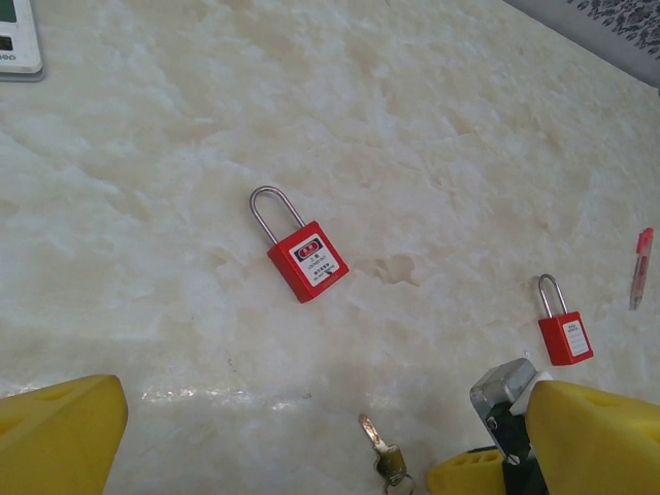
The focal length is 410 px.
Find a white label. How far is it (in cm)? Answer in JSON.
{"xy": [312, 255], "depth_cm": 28.4}
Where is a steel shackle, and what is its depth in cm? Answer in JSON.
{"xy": [271, 190], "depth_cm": 29.8}
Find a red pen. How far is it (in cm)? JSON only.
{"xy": [645, 241], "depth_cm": 53.3}
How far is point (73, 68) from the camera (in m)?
0.268
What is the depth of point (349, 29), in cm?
40.1
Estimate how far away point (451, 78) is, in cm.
45.2
